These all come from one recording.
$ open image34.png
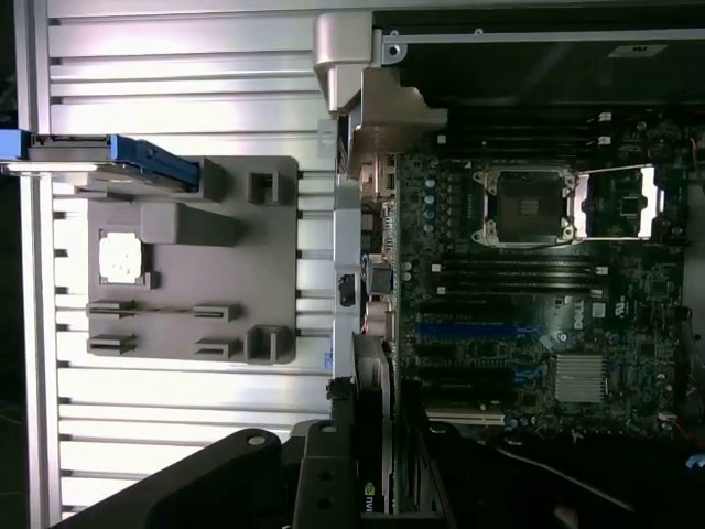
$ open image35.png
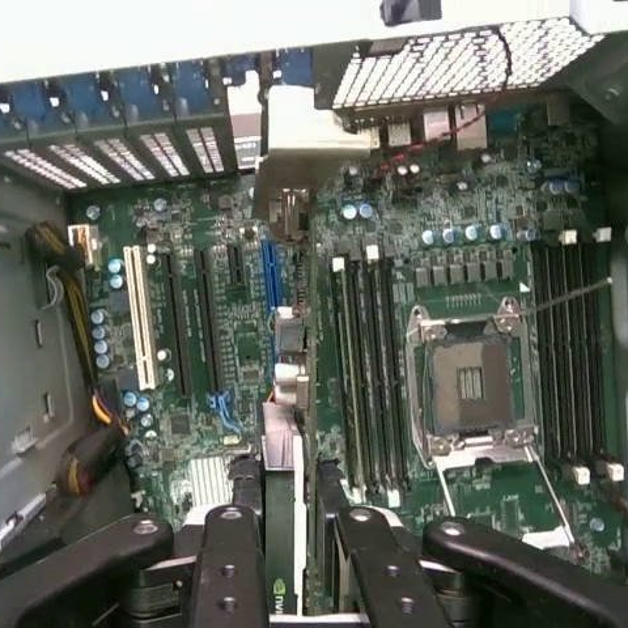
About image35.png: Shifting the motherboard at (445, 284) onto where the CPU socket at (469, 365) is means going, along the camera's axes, 15 millimetres right, 50 millimetres down and 1 millimetre forward.
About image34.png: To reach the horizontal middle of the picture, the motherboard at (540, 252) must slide left.
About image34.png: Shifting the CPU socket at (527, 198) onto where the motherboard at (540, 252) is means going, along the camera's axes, 13 millimetres right, 50 millimetres down and 2 millimetres forward.
